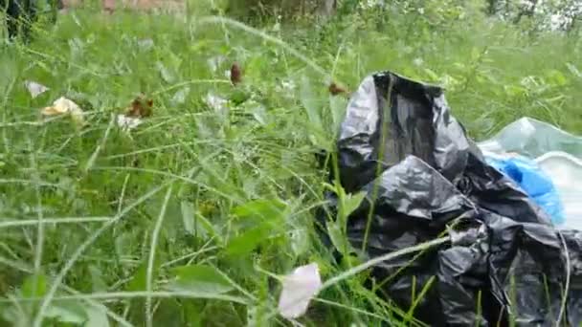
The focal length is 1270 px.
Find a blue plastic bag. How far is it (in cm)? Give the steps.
Location: (531, 184)
Opposite edges: (487, 156), (564, 217)
Size in pixels = sqrt((564 - 487)^2 + (217 - 156)^2) = 98 px
True size ≈ 12.8 cm
Depth = focal length * true size / size in pixels = 1270 * 12.8 / 98 = 165.9 cm
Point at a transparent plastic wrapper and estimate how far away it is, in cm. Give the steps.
Location: (548, 159)
Opposite edges: (512, 122), (581, 229)
Size in pixels = sqrt((581 - 512)^2 + (229 - 122)^2) = 127 px
True size ≈ 19.0 cm
Depth = focal length * true size / size in pixels = 1270 * 19.0 / 127 = 190.0 cm
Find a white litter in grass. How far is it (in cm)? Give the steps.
Location: (299, 291)
Opposite edges: (284, 316), (315, 263)
Size in pixels = sqrt((315 - 284)^2 + (316 - 263)^2) = 61 px
True size ≈ 5.3 cm
Depth = focal length * true size / size in pixels = 1270 * 5.3 / 61 = 110.3 cm
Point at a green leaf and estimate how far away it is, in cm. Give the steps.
Location: (199, 279)
Opposite edges: (174, 275), (232, 285)
Size in pixels = sqrt((232 - 174)^2 + (285 - 275)^2) = 59 px
True size ≈ 5.0 cm
Depth = focal length * true size / size in pixels = 1270 * 5.0 / 59 = 107.6 cm
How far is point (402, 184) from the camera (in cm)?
143.5
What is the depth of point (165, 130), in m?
1.508
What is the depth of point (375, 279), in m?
1.350
